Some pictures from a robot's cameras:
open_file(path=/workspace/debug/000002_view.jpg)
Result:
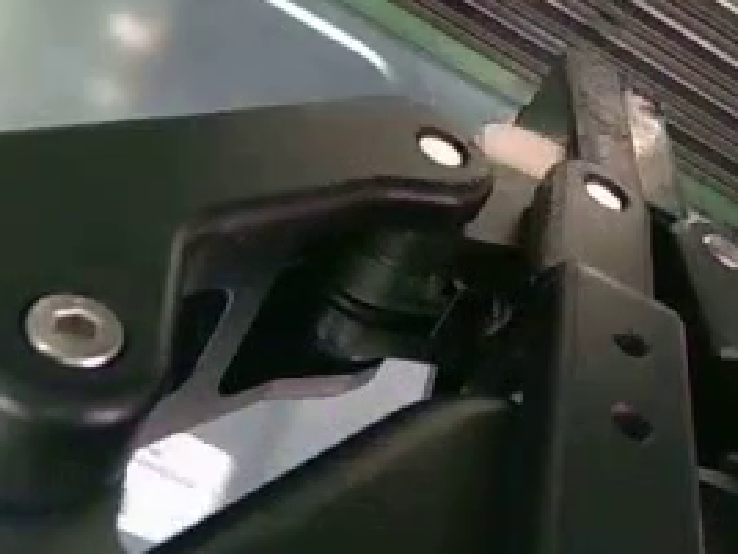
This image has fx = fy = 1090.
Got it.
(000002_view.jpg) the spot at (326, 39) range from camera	22.1cm
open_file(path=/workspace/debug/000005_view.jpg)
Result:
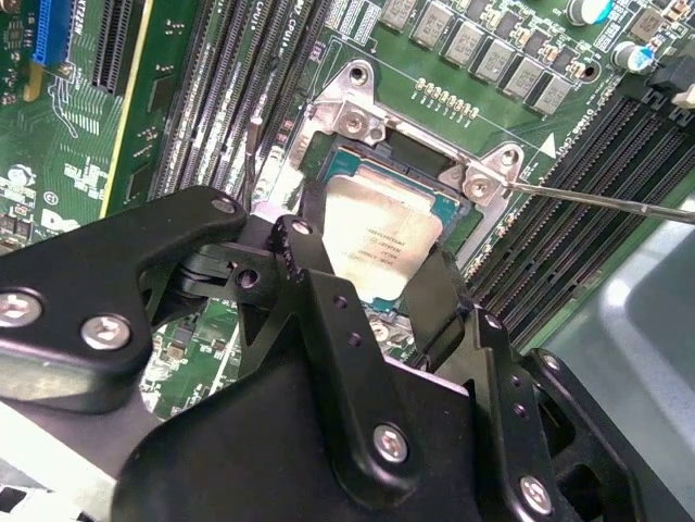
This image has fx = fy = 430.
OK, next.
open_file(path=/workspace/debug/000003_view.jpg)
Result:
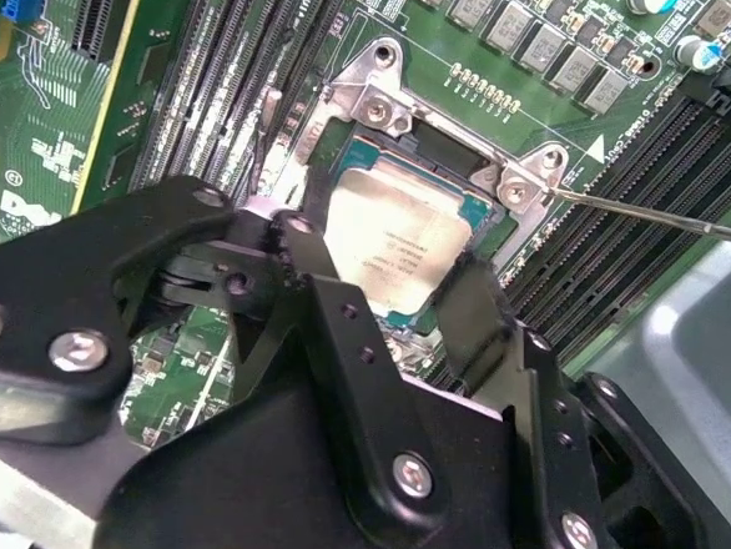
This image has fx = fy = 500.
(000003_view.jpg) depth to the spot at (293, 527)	5.8cm
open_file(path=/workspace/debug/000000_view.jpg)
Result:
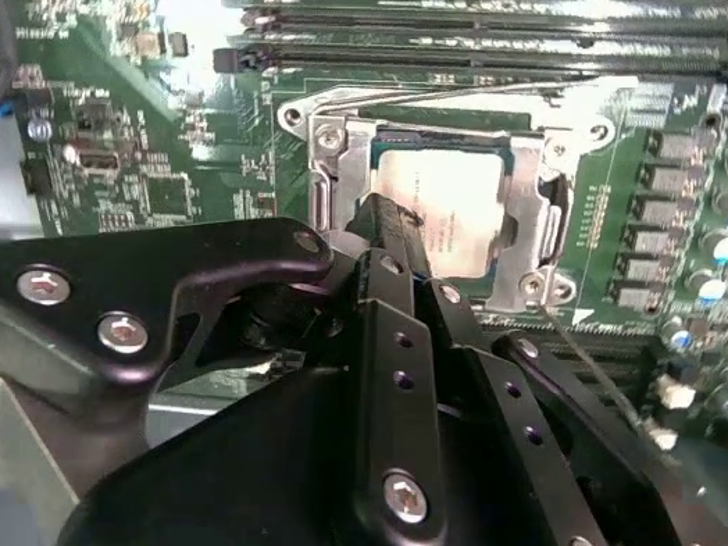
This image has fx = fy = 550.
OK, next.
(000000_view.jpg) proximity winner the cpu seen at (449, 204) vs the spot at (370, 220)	The spot at (370, 220)
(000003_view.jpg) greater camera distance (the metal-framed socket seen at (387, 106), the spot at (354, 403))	The metal-framed socket seen at (387, 106)
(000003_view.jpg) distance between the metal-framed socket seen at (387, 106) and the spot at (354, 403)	9.1cm
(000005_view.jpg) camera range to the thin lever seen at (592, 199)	10.7cm
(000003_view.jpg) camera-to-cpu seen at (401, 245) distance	15.1cm
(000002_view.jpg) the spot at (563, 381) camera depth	8.3cm
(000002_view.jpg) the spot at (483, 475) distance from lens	8.3cm
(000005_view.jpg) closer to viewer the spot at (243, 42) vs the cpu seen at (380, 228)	The spot at (243, 42)
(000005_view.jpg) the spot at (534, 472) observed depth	7.2cm
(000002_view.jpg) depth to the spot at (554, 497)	7.2cm
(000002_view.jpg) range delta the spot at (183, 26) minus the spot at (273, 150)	10.8cm
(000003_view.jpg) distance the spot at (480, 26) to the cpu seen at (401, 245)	6.3cm
